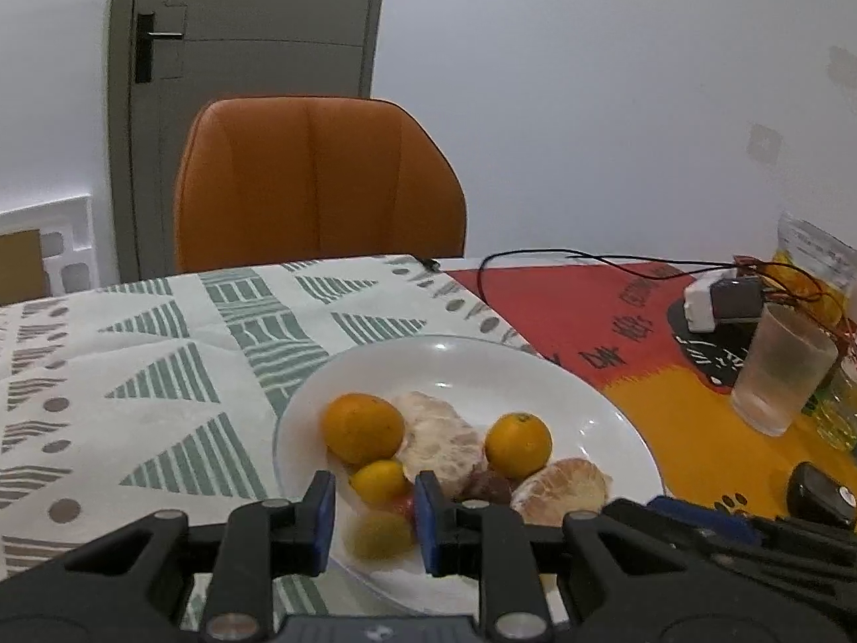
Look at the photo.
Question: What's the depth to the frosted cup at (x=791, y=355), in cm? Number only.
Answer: 30.4

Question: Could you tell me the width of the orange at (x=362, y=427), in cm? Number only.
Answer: 4.2

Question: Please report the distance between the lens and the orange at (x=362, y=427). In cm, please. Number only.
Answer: 24.9

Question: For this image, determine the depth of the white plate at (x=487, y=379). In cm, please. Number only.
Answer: 31.5

